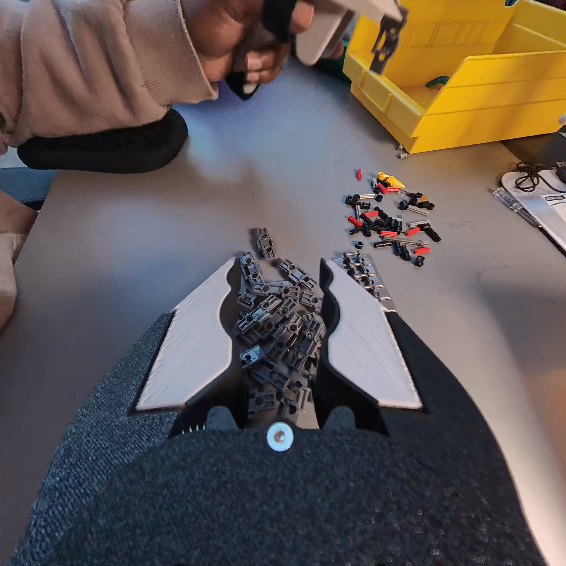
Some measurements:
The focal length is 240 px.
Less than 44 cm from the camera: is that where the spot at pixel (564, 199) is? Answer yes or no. yes
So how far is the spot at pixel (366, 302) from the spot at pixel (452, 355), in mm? 134 mm
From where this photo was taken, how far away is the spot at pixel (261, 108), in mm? 363 mm
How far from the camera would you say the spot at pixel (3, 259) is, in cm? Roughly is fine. 20 cm
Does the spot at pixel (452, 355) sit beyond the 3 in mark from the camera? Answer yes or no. yes
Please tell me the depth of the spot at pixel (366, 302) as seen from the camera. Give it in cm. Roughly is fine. 10 cm
